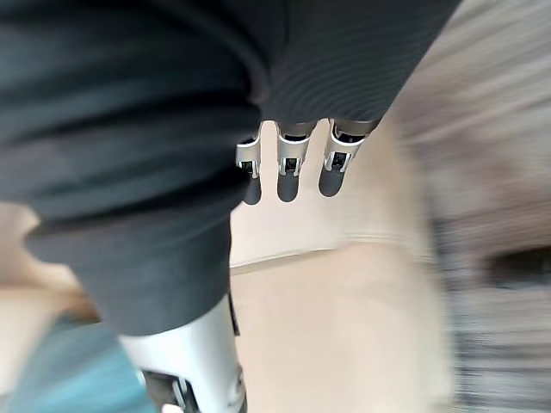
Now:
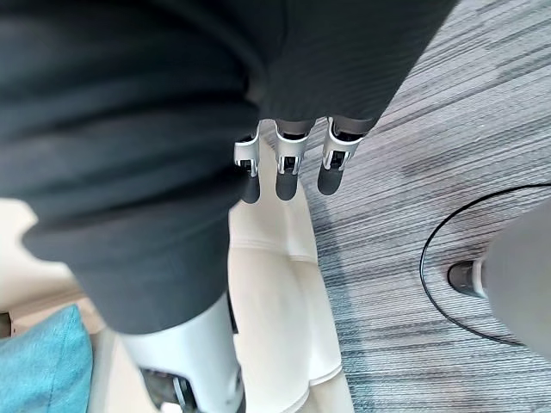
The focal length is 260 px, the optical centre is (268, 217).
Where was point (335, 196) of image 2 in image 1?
[415, 193]
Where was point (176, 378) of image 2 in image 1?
on the gripper
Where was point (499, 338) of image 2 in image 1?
out of view
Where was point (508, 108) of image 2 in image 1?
out of view
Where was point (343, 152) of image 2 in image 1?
on the gripper
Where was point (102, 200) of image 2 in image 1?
on the gripper
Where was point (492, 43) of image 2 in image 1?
out of view
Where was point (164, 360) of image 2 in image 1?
on the gripper
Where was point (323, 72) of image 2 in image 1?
on the gripper
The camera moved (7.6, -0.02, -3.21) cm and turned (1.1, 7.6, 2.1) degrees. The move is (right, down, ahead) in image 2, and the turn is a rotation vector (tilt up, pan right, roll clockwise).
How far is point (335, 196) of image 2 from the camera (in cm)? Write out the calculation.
In image 1: (415, 193)
Lens distortion: small
With the camera's turn undone = (415, 193) rotated by (-1.1, -7.6, -2.1) degrees = (371, 195)
Disparity in x = 371 - 335 = 36 px
Pixels from centre = 371 - 268 = 103 px
Depth = (focal length · move right - pixels from centre · move ahead) / disparity = (260 · 7.6 - 103 · (-3.21)) / 36 = (1976 - (-330.63)) / 36 = 2306.63 / 36 = 64.1 cm
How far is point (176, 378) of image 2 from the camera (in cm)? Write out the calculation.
In image 1: it moves with the camera, so can't triangulate
Depth ≈ 6.7 cm
